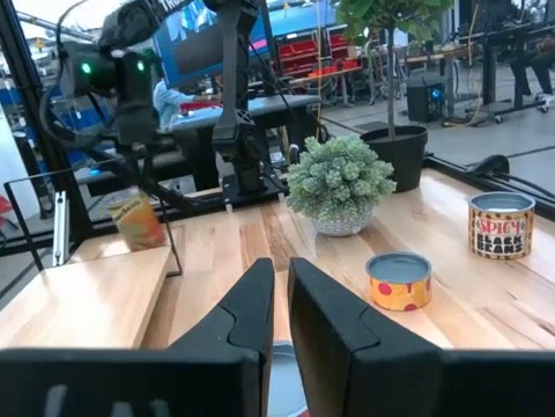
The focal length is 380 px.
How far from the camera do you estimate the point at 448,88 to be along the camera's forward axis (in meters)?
4.211

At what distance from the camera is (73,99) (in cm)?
50.6

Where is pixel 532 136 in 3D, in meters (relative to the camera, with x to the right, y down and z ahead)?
(2.133, -0.607, 3.351)

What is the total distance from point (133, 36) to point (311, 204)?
1.148ft

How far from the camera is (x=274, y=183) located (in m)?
0.778

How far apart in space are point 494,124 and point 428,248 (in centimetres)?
408.5

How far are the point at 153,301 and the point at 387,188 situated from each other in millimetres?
340

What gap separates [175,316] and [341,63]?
4207 mm

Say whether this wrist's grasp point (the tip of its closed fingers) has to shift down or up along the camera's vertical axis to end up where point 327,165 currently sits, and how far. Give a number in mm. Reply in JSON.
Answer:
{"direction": "up", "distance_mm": 76}

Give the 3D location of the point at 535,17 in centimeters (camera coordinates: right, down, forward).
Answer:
(248.3, -183.7, 386.2)

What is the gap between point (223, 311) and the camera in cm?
7.2

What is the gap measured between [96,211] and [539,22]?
4608mm

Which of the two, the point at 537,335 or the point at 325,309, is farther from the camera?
the point at 537,335

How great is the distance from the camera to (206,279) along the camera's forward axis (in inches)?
19.62

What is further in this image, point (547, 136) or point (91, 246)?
point (547, 136)

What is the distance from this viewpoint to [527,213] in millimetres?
425

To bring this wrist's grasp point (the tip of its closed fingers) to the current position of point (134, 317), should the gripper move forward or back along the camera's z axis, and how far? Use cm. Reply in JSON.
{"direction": "forward", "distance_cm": 26.2}

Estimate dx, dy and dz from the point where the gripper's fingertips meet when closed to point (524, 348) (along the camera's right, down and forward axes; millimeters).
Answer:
(197, 93, 210)

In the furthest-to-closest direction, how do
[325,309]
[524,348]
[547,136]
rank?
[547,136] → [524,348] → [325,309]

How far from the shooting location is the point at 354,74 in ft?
13.818

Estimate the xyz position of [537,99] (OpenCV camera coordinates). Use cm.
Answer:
(263.0, -111.2, 406.4)

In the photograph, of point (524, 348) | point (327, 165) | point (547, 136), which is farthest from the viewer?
point (547, 136)

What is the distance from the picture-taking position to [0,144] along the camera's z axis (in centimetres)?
338.5

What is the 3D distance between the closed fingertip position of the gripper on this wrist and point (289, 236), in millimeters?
479

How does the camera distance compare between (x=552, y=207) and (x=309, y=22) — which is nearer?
(x=552, y=207)

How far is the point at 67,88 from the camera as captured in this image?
0.495 meters

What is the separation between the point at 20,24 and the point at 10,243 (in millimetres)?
423
